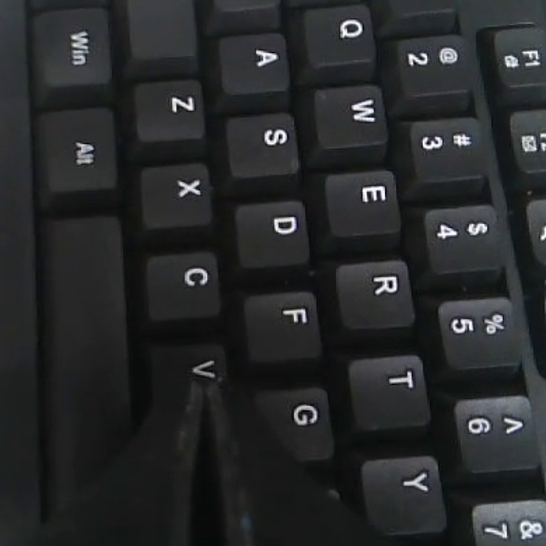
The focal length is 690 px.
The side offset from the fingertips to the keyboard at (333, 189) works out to 0.03 m right.
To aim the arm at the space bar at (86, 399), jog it 0.02 m left and 0.00 m up.
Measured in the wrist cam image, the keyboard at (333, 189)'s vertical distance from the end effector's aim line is 0.04 m up.
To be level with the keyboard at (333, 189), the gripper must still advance 0.04 m.
